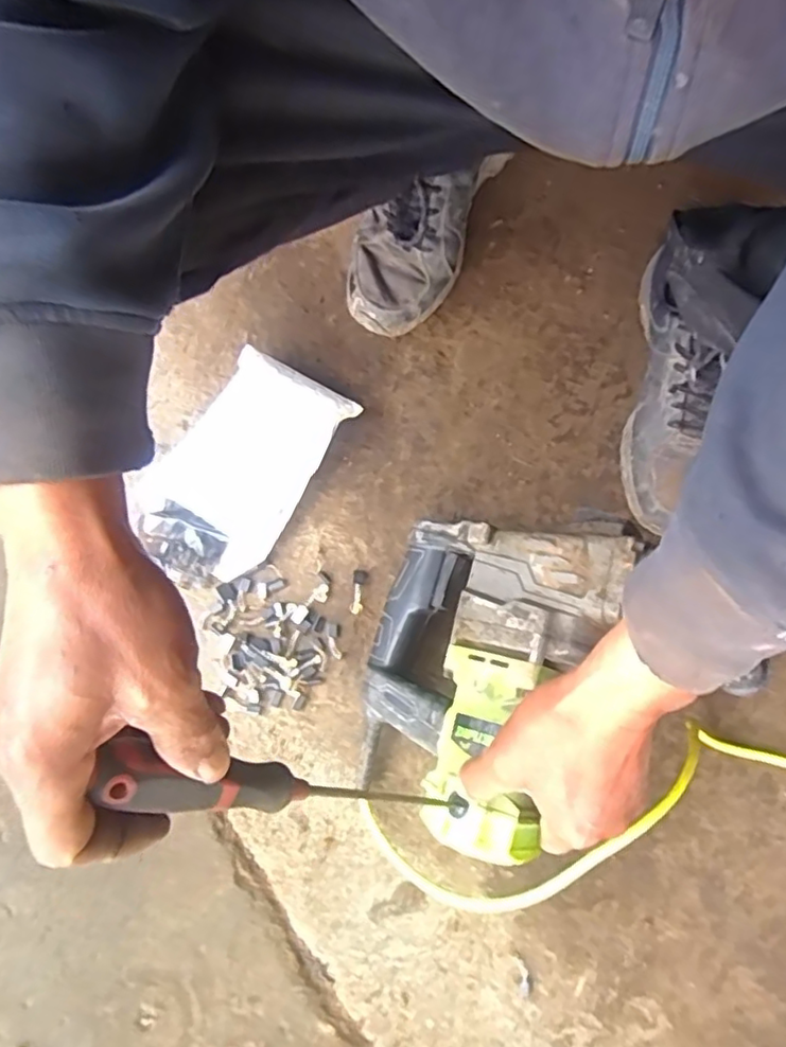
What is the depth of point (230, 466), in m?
0.57
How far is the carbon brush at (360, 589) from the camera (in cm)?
60.1
